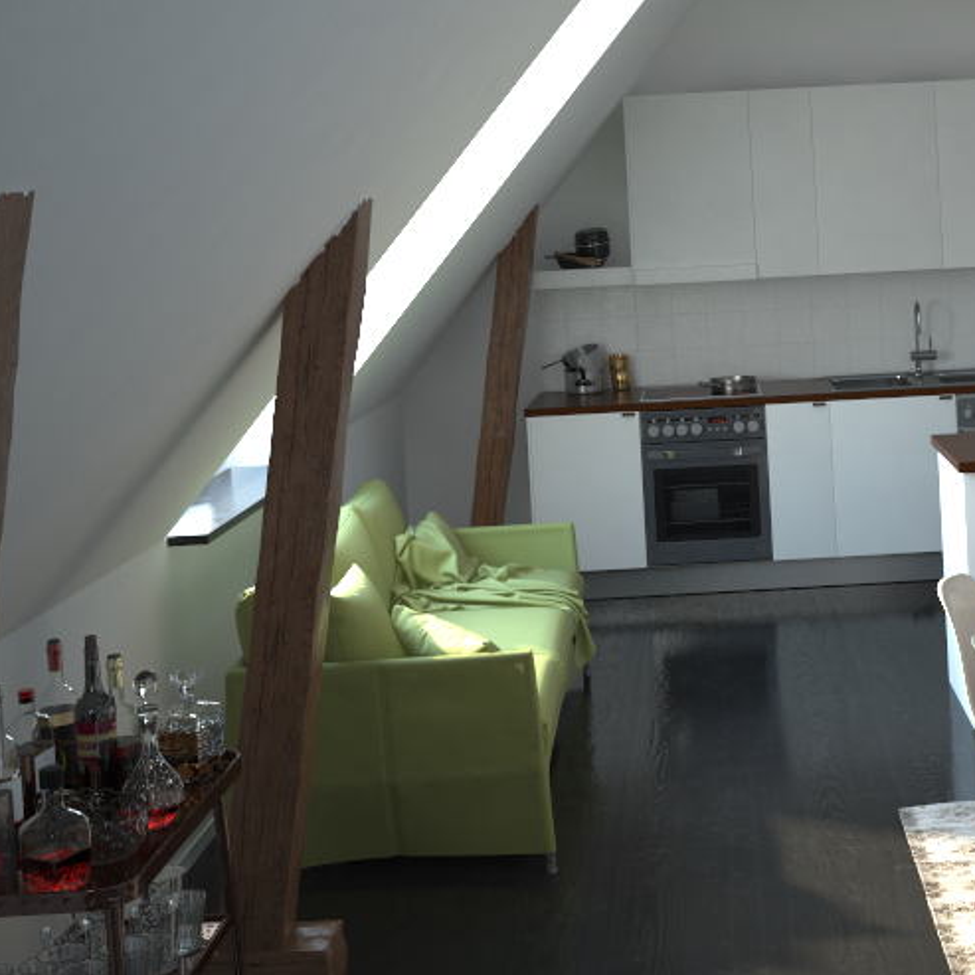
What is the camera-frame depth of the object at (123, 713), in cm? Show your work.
Opposite edges: (119, 654), (119, 790)
Physical size across the line of sight: about 26.0 cm
Apparent size = 790 - 654 = 136 px
Focal length: about 1750 px
Depth = focal length * physical size / apparent size = 1750 * 26.0 / 136 = 334.6 cm
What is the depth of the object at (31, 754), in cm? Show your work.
Opposite edges: (25, 688), (33, 814)
Physical size across the line of sight: about 23.7 cm
Apparent size = sqrt((33 - 25)^2 + (814 - 688)^2) = 126 px
Depth = focal length * physical size / apparent size = 1750 * 23.7 / 126 = 329.2 cm
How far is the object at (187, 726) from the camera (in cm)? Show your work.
Opposite edges: (191, 669), (191, 781)
Physical size across the line of sight: about 22.7 cm
Apparent size = 781 - 669 = 112 px
Depth = focal length * physical size / apparent size = 1750 * 22.7 / 112 = 354.7 cm
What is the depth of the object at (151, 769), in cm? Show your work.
Opposite edges: (154, 673), (135, 815)
Physical size across the line of sight: about 26.7 cm
Apparent size = sqrt((154 - 135)^2 + (815 - 673)^2) = 143 px
Depth = focal length * physical size / apparent size = 1750 * 26.7 / 143 = 326.7 cm
